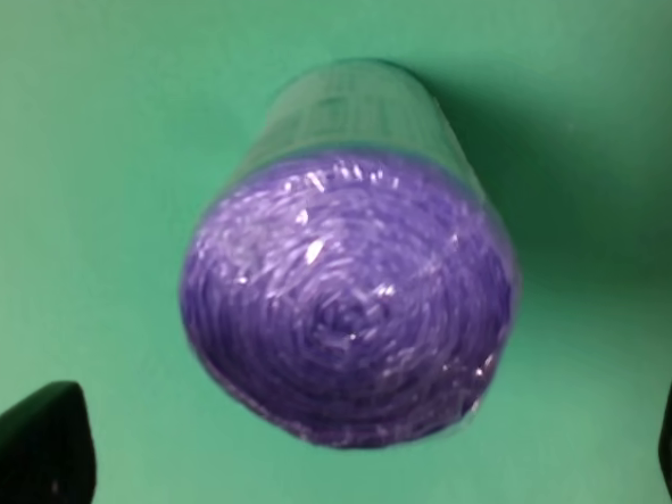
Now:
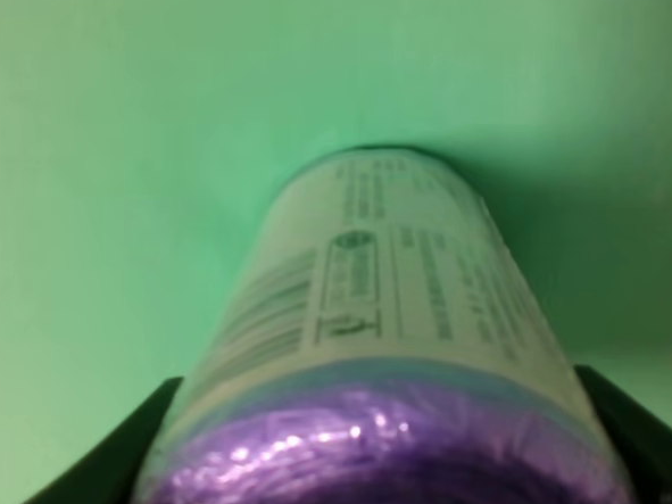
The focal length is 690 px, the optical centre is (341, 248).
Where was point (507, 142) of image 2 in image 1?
[459, 67]
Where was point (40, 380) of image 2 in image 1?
[88, 274]
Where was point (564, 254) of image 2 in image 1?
[507, 158]
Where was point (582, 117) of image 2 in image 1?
[517, 45]
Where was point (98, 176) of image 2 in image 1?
[135, 101]
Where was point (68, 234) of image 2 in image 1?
[111, 150]
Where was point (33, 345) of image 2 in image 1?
[83, 244]
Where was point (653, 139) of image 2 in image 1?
[573, 61]
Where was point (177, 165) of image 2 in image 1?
[198, 91]
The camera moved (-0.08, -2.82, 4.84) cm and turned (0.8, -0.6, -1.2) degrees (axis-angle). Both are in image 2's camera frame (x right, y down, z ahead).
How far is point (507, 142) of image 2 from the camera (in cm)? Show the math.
In image 1: (459, 67)
Lens distortion: small
With the camera's turn undone = (459, 67) rotated by (-0.8, 0.6, 1.2) degrees = (470, 80)
Shift in y = 80 − 142 = -62 px
Pixels from centre = 80 − 248 = -168 px
Depth = (focal length × move down − pixels from centre × move ahead) / shift = (690 × (-2.82) − (-168) × 4.84) / (-62) = (-1945.8 − (-813.12)) / (-62) = -1132.68 / (-62) = 18.3 cm
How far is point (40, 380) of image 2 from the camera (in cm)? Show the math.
In image 1: (88, 274)
Lens distortion: small
With the camera's turn undone = (88, 274) rotated by (-0.8, 0.6, 1.2) degrees = (95, 278)
Shift in y = 278 − 380 = -102 px
Pixels from centre = 278 − 248 = 30 px
Depth = (focal length × move down − pixels from centre × move ahead) / shift = (690 × (-2.82) − 30 × 4.84) / (-102) = (-1945.8 − 145.2) / (-102) = -2091 / (-102) = 20.5 cm
